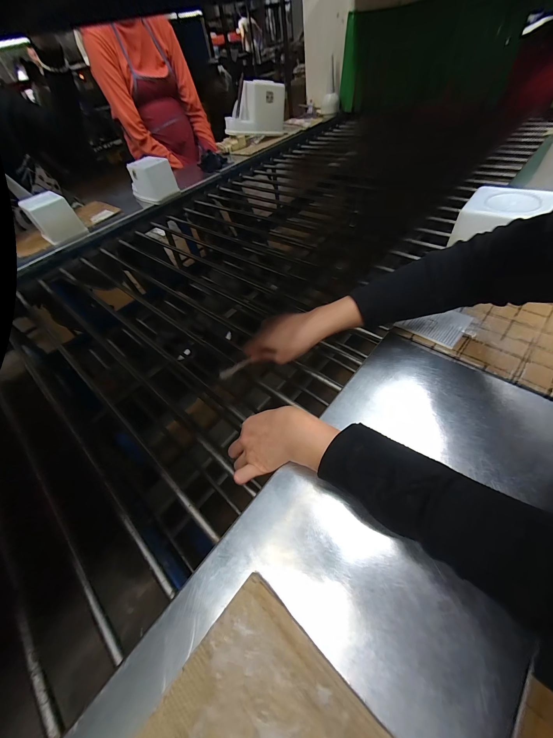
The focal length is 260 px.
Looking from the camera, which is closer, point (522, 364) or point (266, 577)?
point (266, 577)

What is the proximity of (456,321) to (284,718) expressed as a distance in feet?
1.50

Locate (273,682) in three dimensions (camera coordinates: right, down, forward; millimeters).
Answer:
(-2, 236, 194)

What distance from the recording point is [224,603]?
226mm

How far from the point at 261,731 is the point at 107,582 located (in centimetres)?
31.8

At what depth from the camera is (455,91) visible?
45.18 inches

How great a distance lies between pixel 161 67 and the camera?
1188mm

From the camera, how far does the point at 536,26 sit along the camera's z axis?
0.91 meters

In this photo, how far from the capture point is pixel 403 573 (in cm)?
23.0

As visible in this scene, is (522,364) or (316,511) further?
(522,364)

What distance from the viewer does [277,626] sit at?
0.21 meters

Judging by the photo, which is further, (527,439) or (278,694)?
(527,439)

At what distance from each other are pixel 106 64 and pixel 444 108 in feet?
4.84

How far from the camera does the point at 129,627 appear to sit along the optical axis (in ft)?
1.17

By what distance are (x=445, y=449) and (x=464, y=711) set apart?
0.626ft

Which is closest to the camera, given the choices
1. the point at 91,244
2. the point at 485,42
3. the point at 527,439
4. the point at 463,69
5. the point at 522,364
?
the point at 527,439

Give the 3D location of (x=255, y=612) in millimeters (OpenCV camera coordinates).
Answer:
(-18, 204, 217)

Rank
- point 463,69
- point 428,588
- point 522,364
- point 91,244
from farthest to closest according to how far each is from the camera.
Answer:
point 463,69, point 91,244, point 522,364, point 428,588

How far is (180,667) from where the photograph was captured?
0.20 metres

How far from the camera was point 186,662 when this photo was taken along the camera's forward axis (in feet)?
0.68

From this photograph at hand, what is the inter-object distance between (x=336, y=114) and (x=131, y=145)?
3.546 feet

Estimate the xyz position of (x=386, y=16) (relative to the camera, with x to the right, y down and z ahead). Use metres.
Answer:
(0.470, -1.509, 1.110)

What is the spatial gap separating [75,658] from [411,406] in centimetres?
56.8
